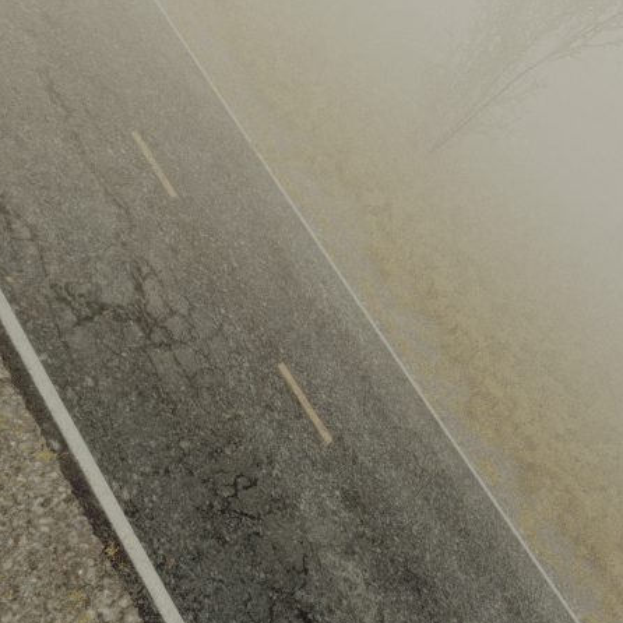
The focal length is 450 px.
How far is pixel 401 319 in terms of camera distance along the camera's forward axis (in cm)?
1266

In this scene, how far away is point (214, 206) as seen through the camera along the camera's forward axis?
10.3 meters

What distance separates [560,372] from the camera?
16.3m

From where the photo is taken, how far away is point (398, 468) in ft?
28.7

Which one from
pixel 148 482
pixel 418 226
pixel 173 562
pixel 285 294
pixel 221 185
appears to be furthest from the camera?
pixel 418 226

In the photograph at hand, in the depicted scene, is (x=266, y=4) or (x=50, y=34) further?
(x=266, y=4)

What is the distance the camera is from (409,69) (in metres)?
29.7

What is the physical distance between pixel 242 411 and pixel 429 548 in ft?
14.5

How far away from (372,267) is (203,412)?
25.4 feet

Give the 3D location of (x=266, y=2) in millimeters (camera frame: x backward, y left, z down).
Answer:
(-20462, 1735, -12916)

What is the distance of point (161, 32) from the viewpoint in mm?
13564

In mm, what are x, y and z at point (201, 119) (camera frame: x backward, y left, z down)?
(-12137, 2665, -4770)

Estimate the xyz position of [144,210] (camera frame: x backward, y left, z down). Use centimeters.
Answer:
(-902, 307, -185)

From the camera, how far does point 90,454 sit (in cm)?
599

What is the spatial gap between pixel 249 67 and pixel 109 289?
11.8m

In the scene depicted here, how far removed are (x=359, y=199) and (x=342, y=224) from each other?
2270 mm

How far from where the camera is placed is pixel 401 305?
1312cm

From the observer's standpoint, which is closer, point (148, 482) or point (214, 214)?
point (148, 482)

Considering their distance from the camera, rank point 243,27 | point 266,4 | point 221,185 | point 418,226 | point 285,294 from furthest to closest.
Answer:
point 266,4 → point 243,27 → point 418,226 → point 221,185 → point 285,294

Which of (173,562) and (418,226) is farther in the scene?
(418,226)

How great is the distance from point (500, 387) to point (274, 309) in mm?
8474

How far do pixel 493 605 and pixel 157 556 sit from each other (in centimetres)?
656
